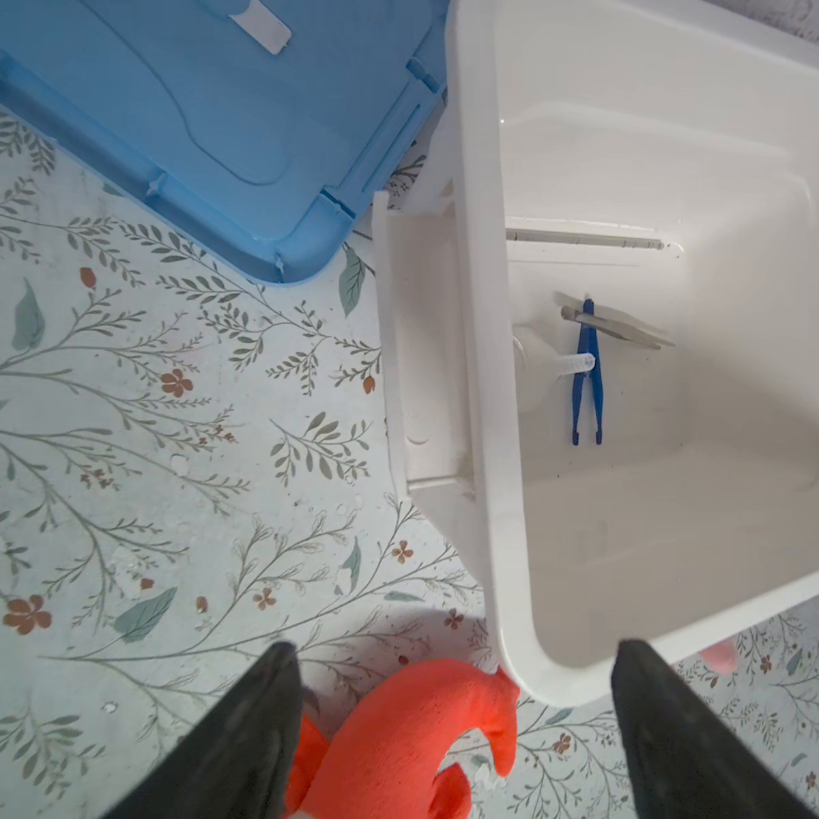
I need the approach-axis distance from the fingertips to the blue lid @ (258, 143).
Looking down the gripper's axis, the fingertips are behind the blue lid @ (258, 143) by 243 mm.
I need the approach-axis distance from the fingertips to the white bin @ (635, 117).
Looking down the gripper's axis, the fingertips are behind the white bin @ (635, 117) by 216 mm.
